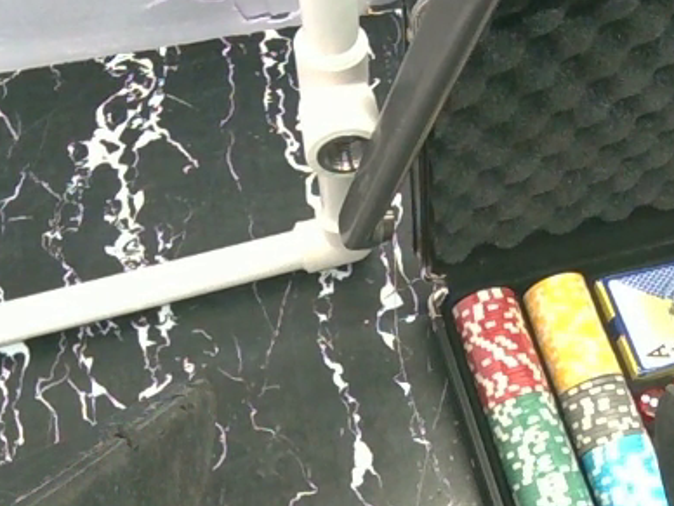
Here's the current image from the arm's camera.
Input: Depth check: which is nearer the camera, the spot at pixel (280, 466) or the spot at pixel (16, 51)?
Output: the spot at pixel (280, 466)
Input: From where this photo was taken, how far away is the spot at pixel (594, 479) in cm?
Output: 38.1 centimeters
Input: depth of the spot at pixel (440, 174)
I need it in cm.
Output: 38.3 centimeters
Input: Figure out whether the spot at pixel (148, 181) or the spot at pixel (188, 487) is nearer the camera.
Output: the spot at pixel (188, 487)
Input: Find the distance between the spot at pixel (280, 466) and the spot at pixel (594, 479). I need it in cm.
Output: 18.1 centimeters
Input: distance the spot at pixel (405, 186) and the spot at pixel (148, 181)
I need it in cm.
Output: 18.1 centimeters
